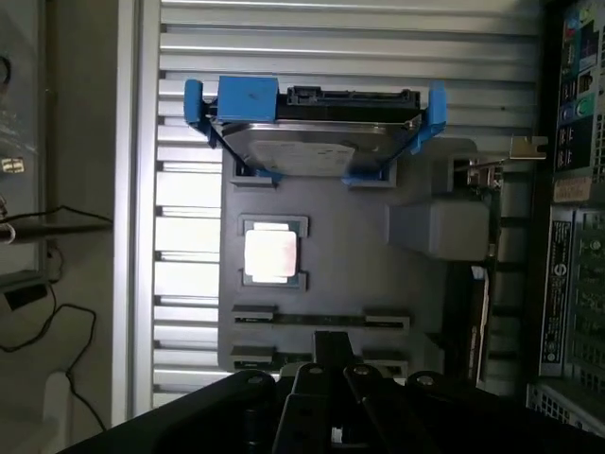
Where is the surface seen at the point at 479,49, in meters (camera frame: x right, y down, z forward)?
(0.154, -0.157, 0.318)

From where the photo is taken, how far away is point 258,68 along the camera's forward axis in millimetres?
324

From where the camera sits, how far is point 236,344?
1.057ft

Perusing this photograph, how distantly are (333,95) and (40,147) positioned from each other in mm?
1187

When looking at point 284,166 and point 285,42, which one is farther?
point 285,42

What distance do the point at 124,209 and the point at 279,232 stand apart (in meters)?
0.142

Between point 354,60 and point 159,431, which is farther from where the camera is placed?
point 354,60

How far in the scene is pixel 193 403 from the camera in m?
0.088

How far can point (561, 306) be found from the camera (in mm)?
304

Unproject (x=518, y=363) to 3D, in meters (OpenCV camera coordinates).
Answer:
(0.190, 0.116, 0.323)

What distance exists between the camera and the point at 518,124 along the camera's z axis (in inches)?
12.58

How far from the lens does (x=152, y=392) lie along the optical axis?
33.4 centimetres

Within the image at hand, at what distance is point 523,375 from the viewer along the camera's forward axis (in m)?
0.318

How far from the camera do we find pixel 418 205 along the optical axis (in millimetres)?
220

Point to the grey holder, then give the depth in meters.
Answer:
(331, 255), 0.318 meters

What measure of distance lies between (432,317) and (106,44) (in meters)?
1.276

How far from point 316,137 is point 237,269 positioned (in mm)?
168

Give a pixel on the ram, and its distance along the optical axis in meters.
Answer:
[321,320], 0.319 meters

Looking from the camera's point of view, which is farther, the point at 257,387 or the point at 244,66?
the point at 244,66
